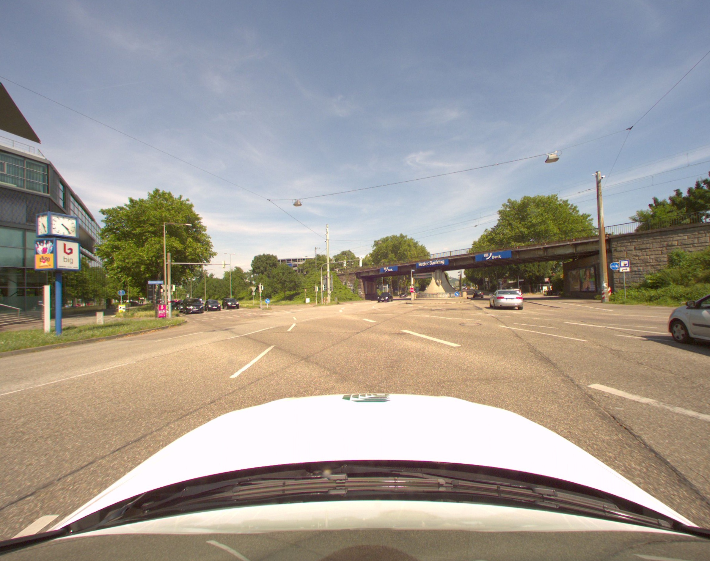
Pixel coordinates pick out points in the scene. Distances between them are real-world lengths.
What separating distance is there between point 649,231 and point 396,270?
34746 mm

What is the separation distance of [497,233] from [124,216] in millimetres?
73577

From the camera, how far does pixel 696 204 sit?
3490 centimetres

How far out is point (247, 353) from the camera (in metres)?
6.95

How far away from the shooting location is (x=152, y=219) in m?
33.2

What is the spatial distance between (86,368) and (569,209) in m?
77.2

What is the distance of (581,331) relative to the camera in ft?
27.4

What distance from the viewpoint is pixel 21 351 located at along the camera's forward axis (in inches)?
387

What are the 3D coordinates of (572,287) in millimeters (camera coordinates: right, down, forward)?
(27865, 945, 36114)

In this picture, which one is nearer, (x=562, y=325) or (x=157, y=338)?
(x=562, y=325)

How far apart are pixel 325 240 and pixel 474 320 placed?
125 feet

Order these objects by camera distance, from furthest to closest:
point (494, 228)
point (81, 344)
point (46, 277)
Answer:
point (494, 228) → point (46, 277) → point (81, 344)

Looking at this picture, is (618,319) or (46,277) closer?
(618,319)

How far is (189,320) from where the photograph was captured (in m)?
24.4

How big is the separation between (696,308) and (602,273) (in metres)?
23.4

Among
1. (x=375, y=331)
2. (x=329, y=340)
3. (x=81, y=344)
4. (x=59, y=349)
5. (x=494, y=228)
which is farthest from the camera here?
(x=494, y=228)

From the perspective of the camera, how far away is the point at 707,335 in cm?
611

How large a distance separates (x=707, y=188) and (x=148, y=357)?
6123cm

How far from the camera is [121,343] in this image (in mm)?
10979

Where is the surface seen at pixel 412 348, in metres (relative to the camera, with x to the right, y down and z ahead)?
(1.32, 1.53, 6.50)

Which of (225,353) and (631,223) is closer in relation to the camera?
(225,353)

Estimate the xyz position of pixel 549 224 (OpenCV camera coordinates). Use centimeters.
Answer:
(4035, -1151, 5888)

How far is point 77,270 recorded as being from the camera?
13.3m
